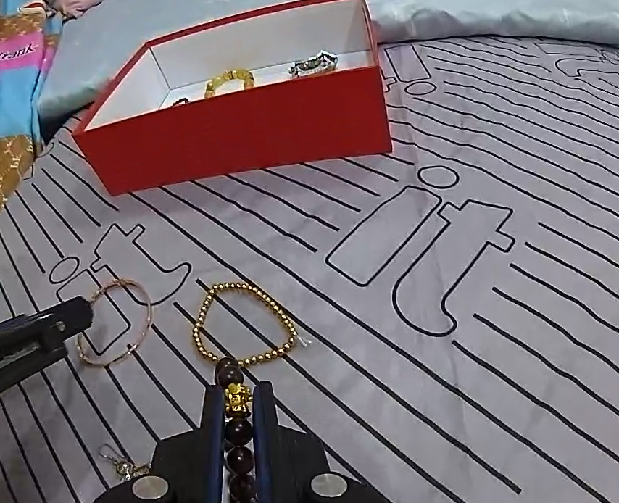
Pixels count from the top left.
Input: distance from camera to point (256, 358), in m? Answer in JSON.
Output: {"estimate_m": 0.217}
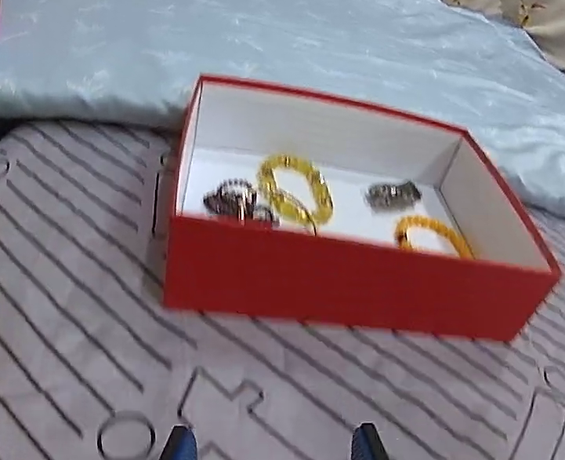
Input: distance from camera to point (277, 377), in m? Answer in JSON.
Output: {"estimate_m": 0.235}
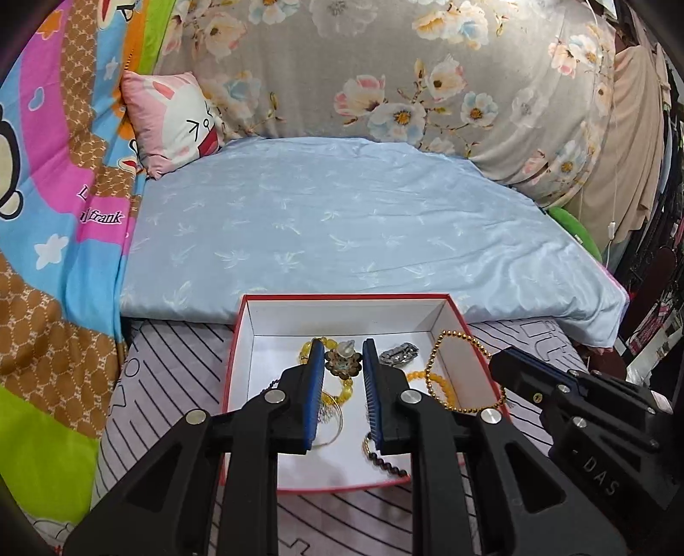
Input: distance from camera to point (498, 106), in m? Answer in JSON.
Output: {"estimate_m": 0.757}
